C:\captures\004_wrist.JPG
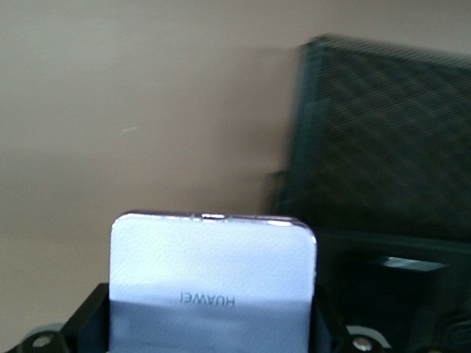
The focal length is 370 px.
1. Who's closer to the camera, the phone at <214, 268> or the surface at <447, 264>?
The phone at <214, 268> is the nearer one.
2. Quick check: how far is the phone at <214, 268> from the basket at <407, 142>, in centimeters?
My estimate is 32.4 centimeters.
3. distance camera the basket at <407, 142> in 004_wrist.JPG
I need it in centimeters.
It's about 38.6 centimeters away.
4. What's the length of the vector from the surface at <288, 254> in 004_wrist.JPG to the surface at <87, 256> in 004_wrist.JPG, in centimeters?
roughly 35.1 centimeters
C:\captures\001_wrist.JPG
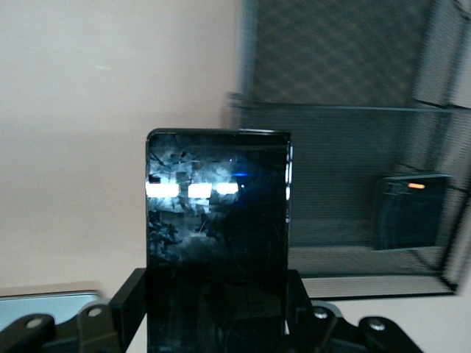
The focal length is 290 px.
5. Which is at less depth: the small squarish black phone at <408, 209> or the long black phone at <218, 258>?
The long black phone, it seems.
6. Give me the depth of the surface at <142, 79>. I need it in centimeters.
Roughly 35.3 centimeters from the viewpoint.
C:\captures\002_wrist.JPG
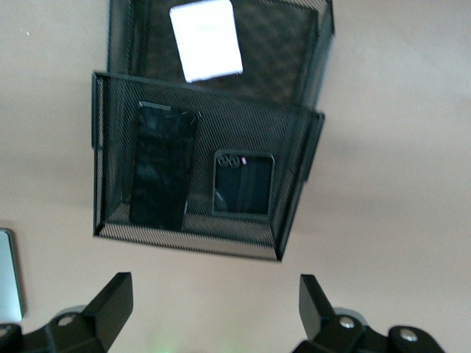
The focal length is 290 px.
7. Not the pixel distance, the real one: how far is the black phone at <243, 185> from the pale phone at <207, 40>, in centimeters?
Somewhere around 18.2 centimeters.
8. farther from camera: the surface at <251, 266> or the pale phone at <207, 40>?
Farther: the surface at <251, 266>
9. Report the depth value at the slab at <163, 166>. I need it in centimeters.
Close to 34.5 centimeters.
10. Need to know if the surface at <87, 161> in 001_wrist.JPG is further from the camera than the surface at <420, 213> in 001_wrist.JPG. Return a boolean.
true
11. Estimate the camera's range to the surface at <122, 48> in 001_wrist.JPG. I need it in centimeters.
Maybe 34.0 centimeters.
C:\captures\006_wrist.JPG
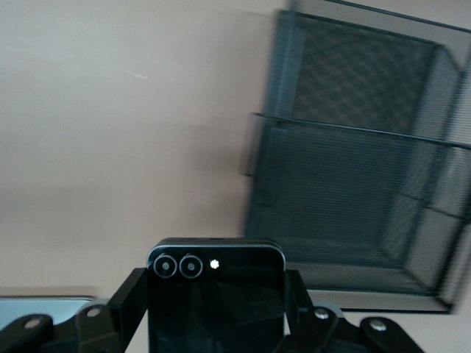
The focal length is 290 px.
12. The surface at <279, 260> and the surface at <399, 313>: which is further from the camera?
I think the surface at <399, 313>.
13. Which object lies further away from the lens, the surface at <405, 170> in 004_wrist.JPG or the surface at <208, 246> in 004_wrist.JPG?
The surface at <405, 170> in 004_wrist.JPG is further away.
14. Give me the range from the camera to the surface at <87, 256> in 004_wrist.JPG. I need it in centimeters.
Maybe 42.1 centimeters.
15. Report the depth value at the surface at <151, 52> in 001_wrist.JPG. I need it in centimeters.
Its depth is about 34.4 centimeters.
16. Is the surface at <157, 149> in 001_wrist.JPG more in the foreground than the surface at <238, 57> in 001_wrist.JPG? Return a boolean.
true
